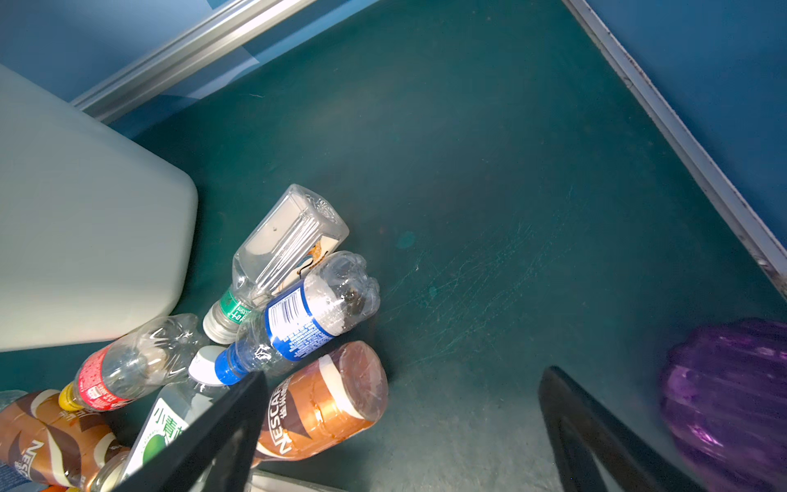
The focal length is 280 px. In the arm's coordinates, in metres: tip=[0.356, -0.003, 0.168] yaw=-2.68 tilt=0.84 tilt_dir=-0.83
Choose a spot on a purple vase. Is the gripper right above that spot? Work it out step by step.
Purple vase: at (724, 405)
Spot straight below the gripper: (447, 350)
Gap right in the picture ≈ 0.153 m
Gap up in the picture ≈ -0.024 m
Picture right, in the arm's axes = (cos(yaw), sin(yaw)) = (cos(-2.68), sin(-2.68)) = (-0.895, -0.445)
Picture up, in the arm's axes = (-sin(yaw), cos(yaw)) = (0.445, -0.895)
Move = gap right * picture right + gap up * picture up = 0.153 * (-0.895, -0.445) + (-0.024) * (0.445, -0.895) = (-0.148, -0.047) m
Goal = tip + move = (0.356, -0.003) + (-0.148, -0.047) = (0.208, -0.050) m
Length of the move = sqrt((-0.148)^2 + (-0.047)^2) = 0.155 m
Lined up (within 0.02 m)? 0.155 >= 0.02, so no
